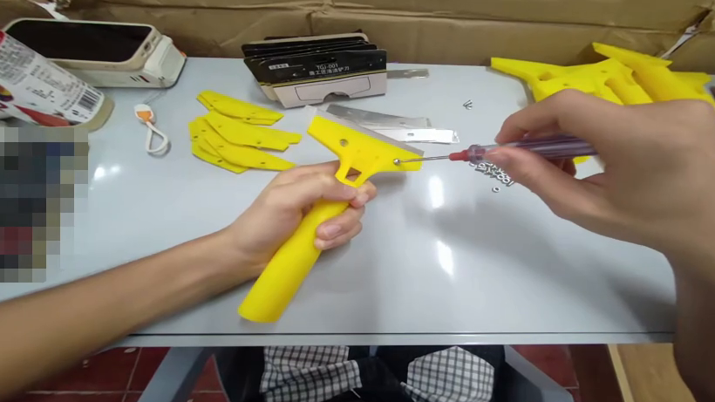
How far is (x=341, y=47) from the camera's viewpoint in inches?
9.61

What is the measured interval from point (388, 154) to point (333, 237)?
0.093 m

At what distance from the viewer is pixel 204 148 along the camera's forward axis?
296 mm

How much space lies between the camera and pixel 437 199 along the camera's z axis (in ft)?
0.849

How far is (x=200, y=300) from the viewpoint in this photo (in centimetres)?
22.1

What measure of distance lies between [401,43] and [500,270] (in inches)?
13.56

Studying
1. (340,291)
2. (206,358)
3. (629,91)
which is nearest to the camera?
(340,291)

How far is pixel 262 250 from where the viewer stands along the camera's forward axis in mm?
191

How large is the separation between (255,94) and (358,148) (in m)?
0.196

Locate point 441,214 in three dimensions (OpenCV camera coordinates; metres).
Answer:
(0.079, 0.017, 0.253)

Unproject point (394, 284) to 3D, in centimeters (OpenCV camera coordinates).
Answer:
(3.2, 9.2, 23.2)

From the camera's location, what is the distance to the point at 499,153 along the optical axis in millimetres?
137

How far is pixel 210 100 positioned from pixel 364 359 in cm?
54.1

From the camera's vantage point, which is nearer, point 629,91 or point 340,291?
point 340,291

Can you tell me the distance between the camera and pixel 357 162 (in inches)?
8.16

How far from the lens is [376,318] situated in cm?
22.4

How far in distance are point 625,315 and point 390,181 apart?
0.246 m

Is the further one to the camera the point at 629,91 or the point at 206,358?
the point at 206,358

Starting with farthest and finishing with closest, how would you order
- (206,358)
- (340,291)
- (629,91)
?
(206,358) > (629,91) > (340,291)

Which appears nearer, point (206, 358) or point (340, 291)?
point (340, 291)

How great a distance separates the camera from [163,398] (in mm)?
387

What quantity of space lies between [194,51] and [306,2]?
0.160 meters

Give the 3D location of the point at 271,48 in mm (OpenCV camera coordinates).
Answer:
(-74, -179, 254)
